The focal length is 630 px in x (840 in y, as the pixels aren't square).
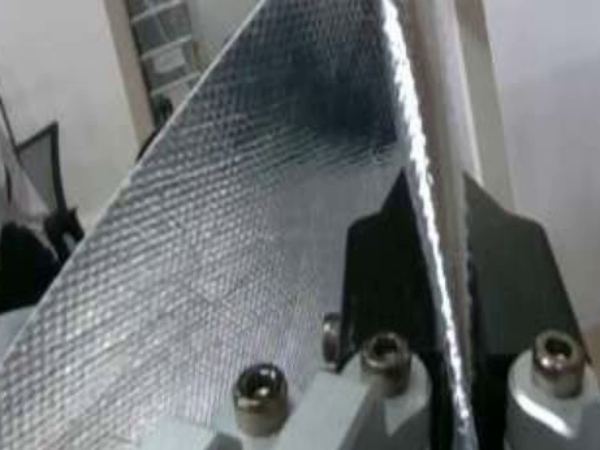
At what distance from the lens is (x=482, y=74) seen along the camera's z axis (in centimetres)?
94.7

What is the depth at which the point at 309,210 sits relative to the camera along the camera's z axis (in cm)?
15.8

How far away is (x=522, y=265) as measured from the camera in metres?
0.109

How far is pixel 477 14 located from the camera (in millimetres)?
929

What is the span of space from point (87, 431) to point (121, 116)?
3240 mm

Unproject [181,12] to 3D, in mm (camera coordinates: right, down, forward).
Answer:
(-693, -967, 3905)

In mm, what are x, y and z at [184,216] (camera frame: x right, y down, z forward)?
(-27, -2, 159)

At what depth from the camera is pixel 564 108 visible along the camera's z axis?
4.589 feet

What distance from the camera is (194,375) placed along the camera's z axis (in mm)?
162

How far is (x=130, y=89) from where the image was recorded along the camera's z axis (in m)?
3.353

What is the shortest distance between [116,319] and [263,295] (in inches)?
1.37

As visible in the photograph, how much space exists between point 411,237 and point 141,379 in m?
0.077

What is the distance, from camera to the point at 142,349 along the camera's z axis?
0.158 metres

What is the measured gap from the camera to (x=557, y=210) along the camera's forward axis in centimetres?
142.0

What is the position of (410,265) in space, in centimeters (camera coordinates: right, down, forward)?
(2.0, 0.6, 10.9)

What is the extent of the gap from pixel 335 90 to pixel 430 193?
0.047 m
